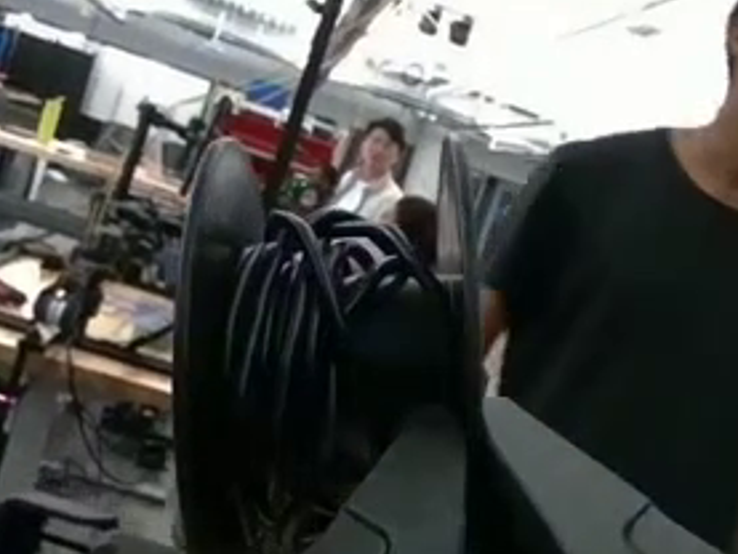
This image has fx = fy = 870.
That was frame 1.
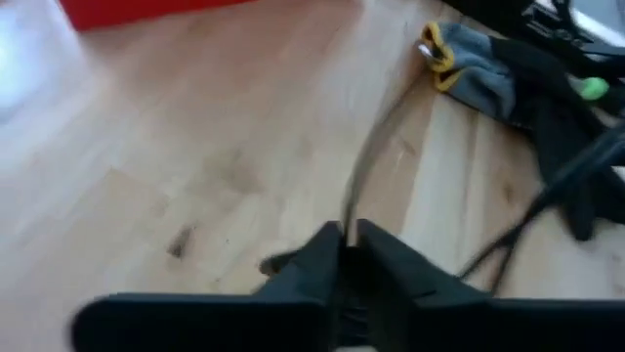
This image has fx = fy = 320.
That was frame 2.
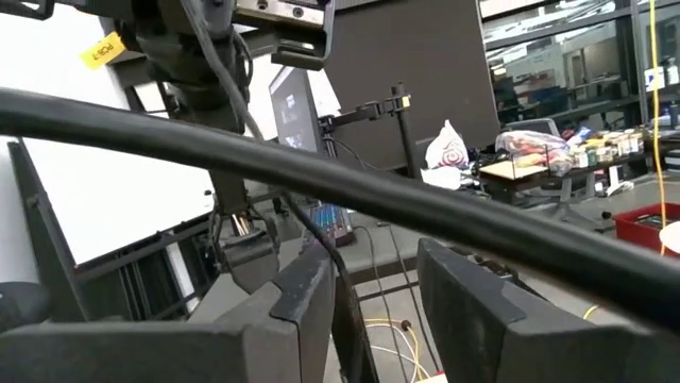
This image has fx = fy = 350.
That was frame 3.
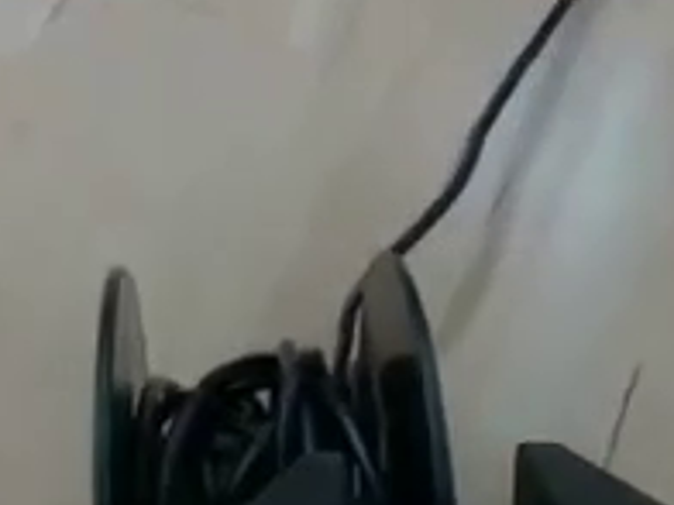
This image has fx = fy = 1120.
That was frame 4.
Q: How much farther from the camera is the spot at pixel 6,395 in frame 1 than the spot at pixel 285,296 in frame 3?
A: 7.1 feet.
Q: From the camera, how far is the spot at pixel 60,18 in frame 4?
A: Roughly 0.6 feet.
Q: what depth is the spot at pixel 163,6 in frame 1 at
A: Roughly 17.8 feet.
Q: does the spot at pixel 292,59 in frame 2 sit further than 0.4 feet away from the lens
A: Yep.
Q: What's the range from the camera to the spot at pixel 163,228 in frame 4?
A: Roughly 0.6 feet.
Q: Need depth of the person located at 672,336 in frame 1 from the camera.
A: Roughly 3.5 feet.
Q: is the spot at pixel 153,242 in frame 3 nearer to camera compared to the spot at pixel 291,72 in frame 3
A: Nope.
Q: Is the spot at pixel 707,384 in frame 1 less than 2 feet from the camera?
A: Nope.
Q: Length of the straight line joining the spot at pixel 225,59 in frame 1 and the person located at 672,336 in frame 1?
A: Roughly 15.8 feet.
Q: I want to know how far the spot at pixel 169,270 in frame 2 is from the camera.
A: Roughly 0.5 feet.
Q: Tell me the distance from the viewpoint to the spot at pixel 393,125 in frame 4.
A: Roughly 0.6 feet.
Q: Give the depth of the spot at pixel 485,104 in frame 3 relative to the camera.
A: Roughly 10.3 feet.
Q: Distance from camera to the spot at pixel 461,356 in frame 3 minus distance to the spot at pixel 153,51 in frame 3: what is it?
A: Roughly -0.4 feet.
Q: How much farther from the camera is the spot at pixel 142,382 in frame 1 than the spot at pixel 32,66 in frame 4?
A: 6.2 feet.
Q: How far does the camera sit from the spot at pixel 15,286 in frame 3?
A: Roughly 5.5 feet.
